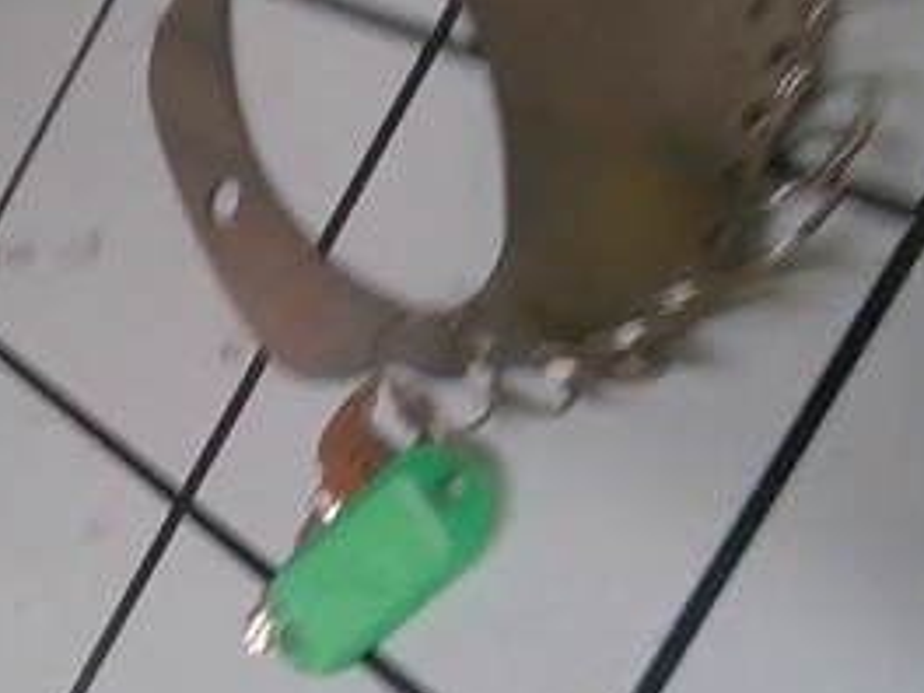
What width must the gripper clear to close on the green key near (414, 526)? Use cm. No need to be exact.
2
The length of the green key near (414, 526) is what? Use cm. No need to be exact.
5
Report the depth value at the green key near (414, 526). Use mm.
227
